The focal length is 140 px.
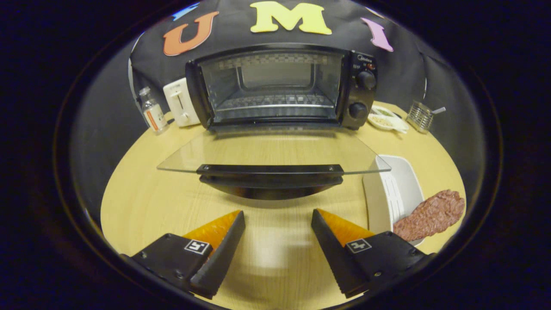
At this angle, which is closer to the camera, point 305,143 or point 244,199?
point 244,199

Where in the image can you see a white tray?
[402, 180]

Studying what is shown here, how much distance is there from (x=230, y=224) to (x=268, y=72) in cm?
44.6

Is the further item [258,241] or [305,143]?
[305,143]

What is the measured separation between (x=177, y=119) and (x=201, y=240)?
0.367m

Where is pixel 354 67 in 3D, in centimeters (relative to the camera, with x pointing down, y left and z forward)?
(-17.0, -12.3, 15.3)

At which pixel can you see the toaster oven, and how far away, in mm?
(280, 86), 391 mm

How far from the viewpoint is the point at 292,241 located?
116 millimetres

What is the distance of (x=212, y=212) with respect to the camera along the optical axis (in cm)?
14.4

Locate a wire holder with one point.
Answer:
(419, 116)

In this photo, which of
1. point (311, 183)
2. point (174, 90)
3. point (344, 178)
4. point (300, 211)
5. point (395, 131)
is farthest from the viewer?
point (395, 131)

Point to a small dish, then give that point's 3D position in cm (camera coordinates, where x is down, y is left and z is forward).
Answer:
(382, 120), at (-11.7, -28.8, 29.2)

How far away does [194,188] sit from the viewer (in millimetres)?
172

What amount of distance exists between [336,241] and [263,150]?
19.5cm

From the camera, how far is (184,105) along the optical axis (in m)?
0.264

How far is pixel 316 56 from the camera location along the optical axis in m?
0.193

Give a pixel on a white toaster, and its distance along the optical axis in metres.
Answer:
(180,103), 0.256 metres

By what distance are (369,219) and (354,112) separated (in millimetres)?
204

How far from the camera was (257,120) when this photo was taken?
0.832 ft

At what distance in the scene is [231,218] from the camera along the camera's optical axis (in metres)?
0.120

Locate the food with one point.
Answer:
(431, 214)

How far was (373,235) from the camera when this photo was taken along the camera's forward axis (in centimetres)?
7.0

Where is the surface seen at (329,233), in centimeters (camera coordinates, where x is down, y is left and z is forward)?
(7.0, -4.0, 8.9)
